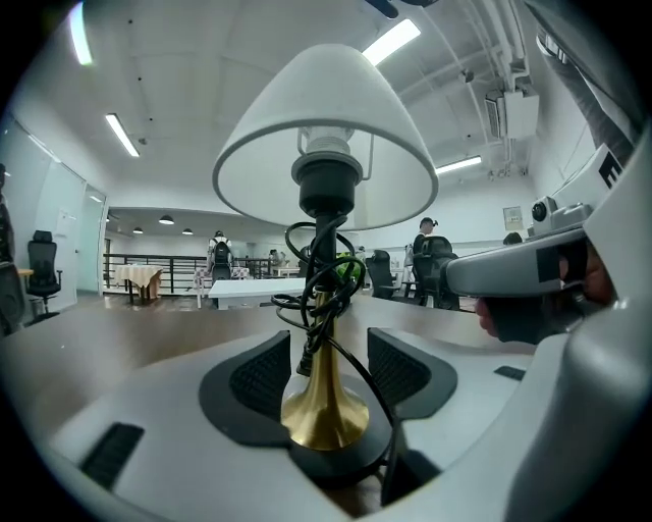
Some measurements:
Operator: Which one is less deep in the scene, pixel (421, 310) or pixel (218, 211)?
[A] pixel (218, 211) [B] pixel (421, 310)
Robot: [B] pixel (421, 310)
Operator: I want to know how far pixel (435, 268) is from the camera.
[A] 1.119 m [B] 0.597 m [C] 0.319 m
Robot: [A] 1.119 m
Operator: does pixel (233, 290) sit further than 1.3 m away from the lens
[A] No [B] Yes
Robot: [A] No
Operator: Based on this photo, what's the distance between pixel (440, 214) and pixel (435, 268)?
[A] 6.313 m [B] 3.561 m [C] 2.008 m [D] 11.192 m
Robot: [B] 3.561 m
